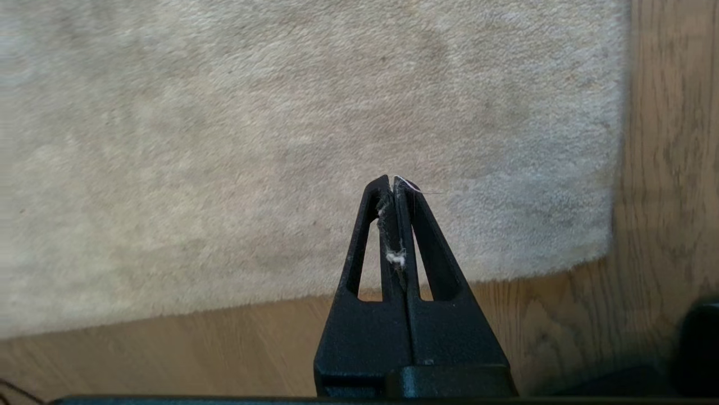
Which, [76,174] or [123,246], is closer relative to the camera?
[76,174]

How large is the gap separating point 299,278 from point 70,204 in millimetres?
327

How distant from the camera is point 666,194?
40.0 centimetres

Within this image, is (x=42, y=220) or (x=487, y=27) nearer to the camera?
(x=487, y=27)

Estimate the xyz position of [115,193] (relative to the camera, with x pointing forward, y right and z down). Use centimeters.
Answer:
(47.6, -32.1, -1.9)

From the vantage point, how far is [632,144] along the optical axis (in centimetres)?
38.2

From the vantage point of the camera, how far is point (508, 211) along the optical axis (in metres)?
0.409

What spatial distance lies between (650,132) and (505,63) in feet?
0.564

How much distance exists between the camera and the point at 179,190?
1.513 feet

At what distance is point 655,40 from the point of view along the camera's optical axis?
1.110 feet

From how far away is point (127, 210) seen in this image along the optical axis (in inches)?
19.12

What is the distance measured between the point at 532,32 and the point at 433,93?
104 mm

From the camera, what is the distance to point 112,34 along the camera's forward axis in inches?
15.13

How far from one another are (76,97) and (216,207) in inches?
7.86

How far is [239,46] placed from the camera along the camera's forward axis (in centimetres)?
37.4

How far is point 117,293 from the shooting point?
0.560 meters

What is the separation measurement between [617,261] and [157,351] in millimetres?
707

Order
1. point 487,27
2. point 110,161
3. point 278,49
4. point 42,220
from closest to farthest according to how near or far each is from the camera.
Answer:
1. point 487,27
2. point 278,49
3. point 110,161
4. point 42,220

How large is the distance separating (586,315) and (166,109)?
1.913ft

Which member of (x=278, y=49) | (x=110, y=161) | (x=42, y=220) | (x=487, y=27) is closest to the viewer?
(x=487, y=27)

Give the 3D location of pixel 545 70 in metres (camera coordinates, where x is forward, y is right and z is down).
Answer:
(0.351, 0.178, -0.133)

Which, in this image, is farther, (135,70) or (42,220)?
(42,220)

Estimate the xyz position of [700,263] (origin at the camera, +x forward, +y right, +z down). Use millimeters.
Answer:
(430, 401, 65)
